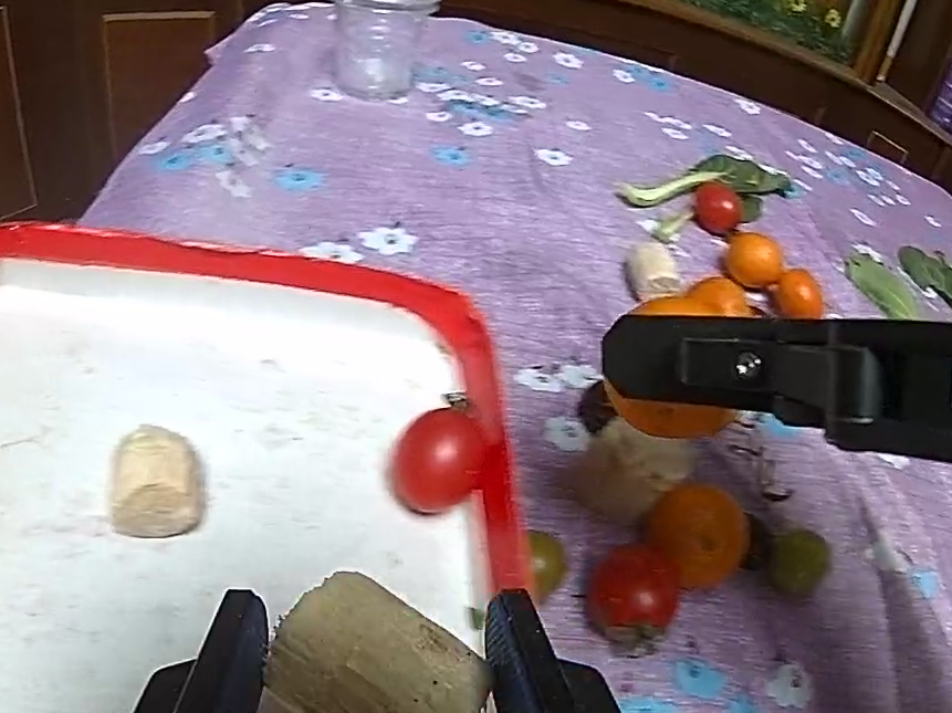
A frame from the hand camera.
<question>Which direction, left or right from the camera's perspective, does the dark red tomato at (x=436, y=469) travel if someone pushes it directly toward the orange at (x=699, y=528)?</question>
<answer>right</answer>
<question>If arms enter from the left and right edges of the photo and the nearer arm always does the grasp, should the left arm take the orange at (x=699, y=528)?</question>
<answer>no</answer>
